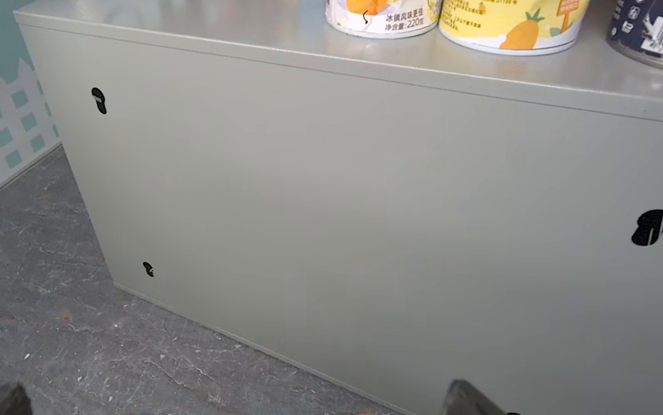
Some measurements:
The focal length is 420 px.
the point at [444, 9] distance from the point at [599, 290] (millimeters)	186
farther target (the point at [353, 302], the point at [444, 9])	point at [353, 302]
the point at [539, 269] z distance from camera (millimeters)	307
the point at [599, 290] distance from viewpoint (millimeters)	303
